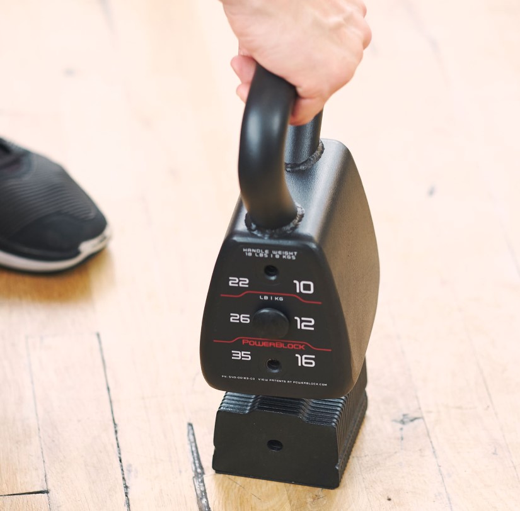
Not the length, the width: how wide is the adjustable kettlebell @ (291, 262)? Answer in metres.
0.126 metres
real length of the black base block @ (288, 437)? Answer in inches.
5.0 inches
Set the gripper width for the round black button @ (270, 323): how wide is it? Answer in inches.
1.1 inches
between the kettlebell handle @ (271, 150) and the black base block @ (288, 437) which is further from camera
the black base block
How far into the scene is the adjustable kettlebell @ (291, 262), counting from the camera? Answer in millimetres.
1095 millimetres
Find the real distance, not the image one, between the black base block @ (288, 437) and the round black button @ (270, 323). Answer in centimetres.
14.7 centimetres
